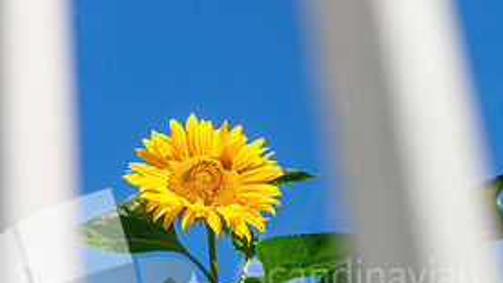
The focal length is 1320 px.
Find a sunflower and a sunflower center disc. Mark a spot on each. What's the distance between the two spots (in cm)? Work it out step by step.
Sunflower: pixel (206, 178), depth ≈ 122.9 cm
Sunflower center disc: pixel (205, 181), depth ≈ 122.6 cm
Difference across the image ≈ 0.4 cm
Depth difference = 122.9 − 122.6 = 0.3 cm
Total distance = √(difference across the image² + depth difference²) = √(0.4² + 0.3²) = 0.5 cm
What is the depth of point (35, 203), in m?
1.024
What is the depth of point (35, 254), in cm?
100.4
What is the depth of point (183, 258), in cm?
122.2
